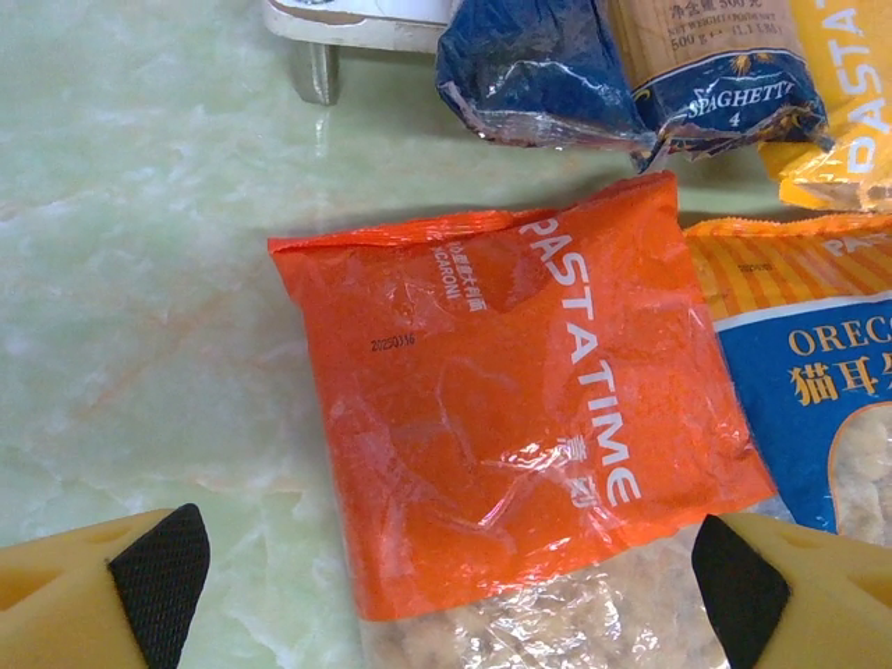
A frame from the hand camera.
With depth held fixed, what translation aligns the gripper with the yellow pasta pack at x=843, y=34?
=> Right 15.8 centimeters, up 7.1 centimeters
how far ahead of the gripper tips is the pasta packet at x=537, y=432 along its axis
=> Around 8.3 centimeters
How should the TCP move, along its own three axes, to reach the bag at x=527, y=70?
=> Right 2.3 centimeters, up 6.1 centimeters, forward 13.3 centimeters
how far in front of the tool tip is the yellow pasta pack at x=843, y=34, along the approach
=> Around 18.9 centimeters
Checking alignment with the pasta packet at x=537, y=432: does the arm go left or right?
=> Right
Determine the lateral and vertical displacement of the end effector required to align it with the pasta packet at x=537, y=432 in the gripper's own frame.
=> Right 2.9 centimeters, down 5.1 centimeters
